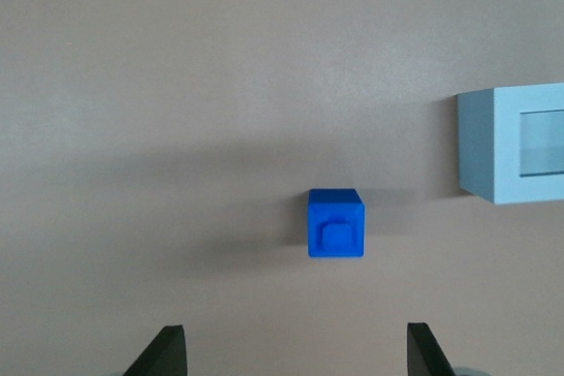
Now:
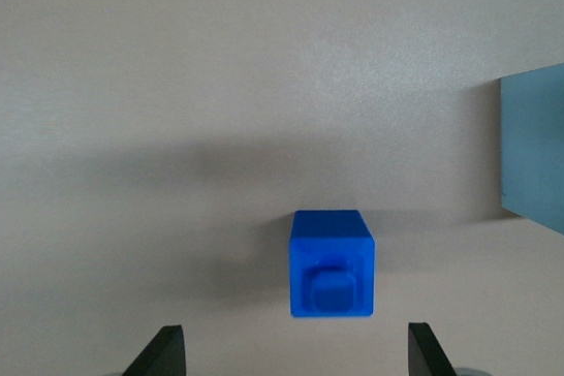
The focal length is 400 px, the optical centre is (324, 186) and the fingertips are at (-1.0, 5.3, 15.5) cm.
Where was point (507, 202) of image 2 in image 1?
[462, 183]
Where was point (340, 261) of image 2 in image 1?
[342, 218]
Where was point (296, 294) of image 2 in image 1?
[312, 241]
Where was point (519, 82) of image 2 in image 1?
[467, 98]
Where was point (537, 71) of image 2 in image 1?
[476, 92]
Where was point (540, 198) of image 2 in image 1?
[479, 180]
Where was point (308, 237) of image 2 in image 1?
[320, 202]
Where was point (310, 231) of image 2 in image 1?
[321, 199]
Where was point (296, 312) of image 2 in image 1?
[312, 253]
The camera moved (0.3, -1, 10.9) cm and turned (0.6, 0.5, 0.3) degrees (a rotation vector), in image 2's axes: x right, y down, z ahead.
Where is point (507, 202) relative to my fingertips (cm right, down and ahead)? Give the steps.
Match in image 1: (462, 183)
Lens distortion: small
With the camera's turn undone = (462, 183) rotated by (-0.6, -0.5, -0.3) degrees = (458, 186)
Shift in x = 458 - 507 = -49 px
Pixels from centre = 458 - 324 = 134 px
Depth = (focal length × move right - pixels from centre × move ahead) / shift = (400 × 0.3 - 134 × 10.9) / (-49) = (120 - 1460.6) / (-49) = -1340.6 / (-49) = 27.4 cm
Right of the camera = (x - centre x) × depth / focal length = (507 - 324) × 27.4 / 400 = 12.5 cm
Down from the camera = (y - centre y) × depth / focal length = (202 - 186) × 27.4 / 400 = 1.1 cm
Offset = (right, down, depth) - fingertips = (12.5, 1.1, 27.4) - (-1.0, 5.3, 15.5) = (13.5, -4.2, 11.9) cm
Between the fingers? no
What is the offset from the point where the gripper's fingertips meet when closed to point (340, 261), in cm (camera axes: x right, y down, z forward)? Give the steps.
Match in image 1: (342, 218)
Lens distortion: small
With the camera's turn undone = (342, 218) rotated by (-0.6, -0.5, -0.3) degrees = (339, 222)
Shift in y = 222 - 261 = -39 px
Pixels from centre = 222 - 186 = 36 px
Depth = (focal length × move down - pixels from centre × move ahead) / shift = (400 × (-1) - 36 × 10.9) / (-39) = (-400 - 392.4) / (-39) = -792.4 / (-39) = 20.3 cm
Right of the camera = (x - centre x) × depth / focal length = (340 - 324) × 20.3 / 400 = 0.8 cm
Down from the camera = (y - centre y) × depth / focal length = (261 - 186) × 20.3 / 400 = 3.8 cm
Offset = (right, down, depth) - fingertips = (0.8, 3.8, 20.3) - (-1.0, 5.3, 15.5) = (1.8, -1.5, 4.8) cm
Between the fingers? no
